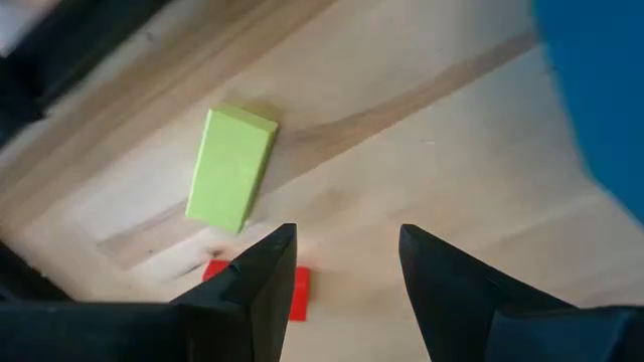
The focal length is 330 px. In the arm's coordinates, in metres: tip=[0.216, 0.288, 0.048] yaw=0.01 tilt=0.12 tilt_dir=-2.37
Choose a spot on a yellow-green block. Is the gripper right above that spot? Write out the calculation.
Yellow-green block: at (237, 132)
Spot straight below the gripper: (355, 171)
Offset right in the picture ≈ -0.053 m
Offset up in the picture ≈ 0.024 m
Picture right, in the arm's axes = (cos(yaw), sin(yaw)) = (cos(0.01), sin(0.01)) = (1.000, 0.010)
Picture up, in the arm's axes = (-sin(yaw), cos(yaw)) = (-0.010, 1.000)
Move = offset right × picture right + offset up × picture up = -0.053 × (1.000, 0.010) + 0.024 × (-0.010, 1.000) = (-0.053, 0.023) m
Target = tip + move = (0.216, 0.288) + (-0.053, 0.023) = (0.163, 0.311) m
Distance to move = √((-0.053)² + 0.023²) = 0.058 m
Lined up (within 0.02 m)? 0.058 ≥ 0.02, so no
